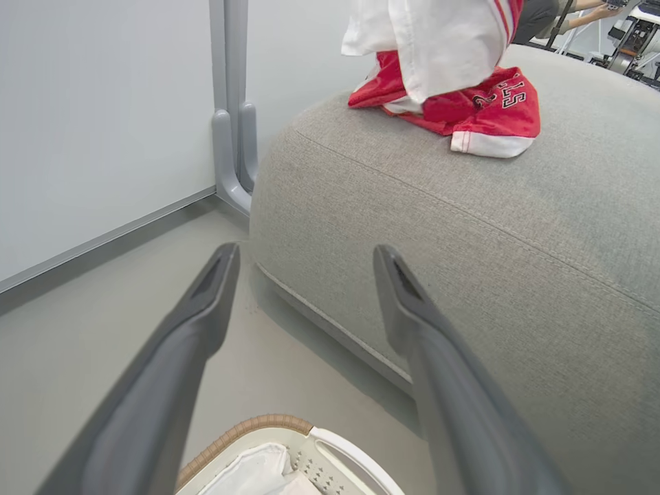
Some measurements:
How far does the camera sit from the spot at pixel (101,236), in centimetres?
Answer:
55.5
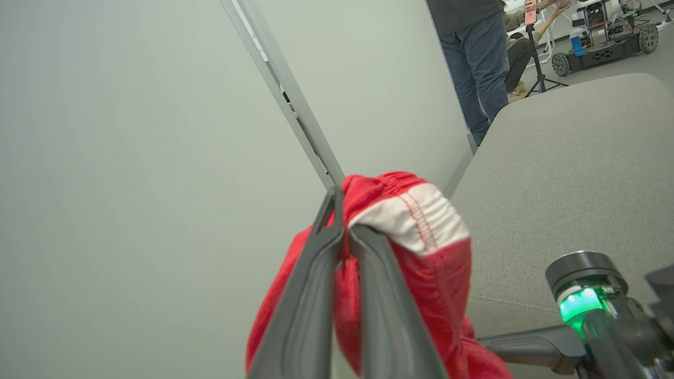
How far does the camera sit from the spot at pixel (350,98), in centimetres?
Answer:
82.5
